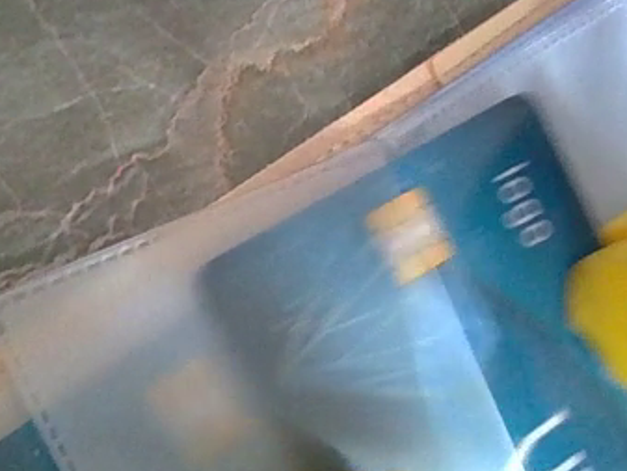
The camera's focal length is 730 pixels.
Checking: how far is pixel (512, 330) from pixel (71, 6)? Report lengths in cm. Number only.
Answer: 7.4
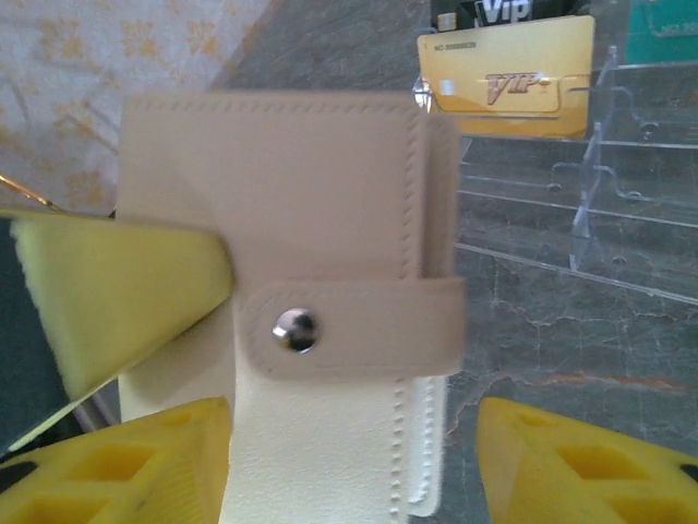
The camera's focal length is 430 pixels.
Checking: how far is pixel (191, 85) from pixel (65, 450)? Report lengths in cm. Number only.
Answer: 68.3
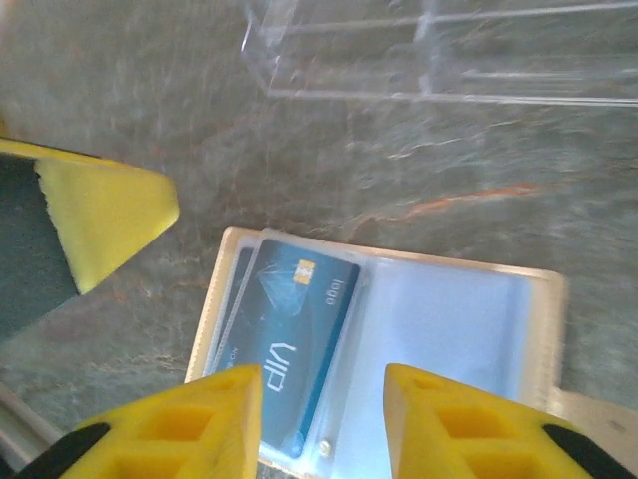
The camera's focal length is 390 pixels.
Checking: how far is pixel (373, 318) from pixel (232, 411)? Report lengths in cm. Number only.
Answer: 10.5
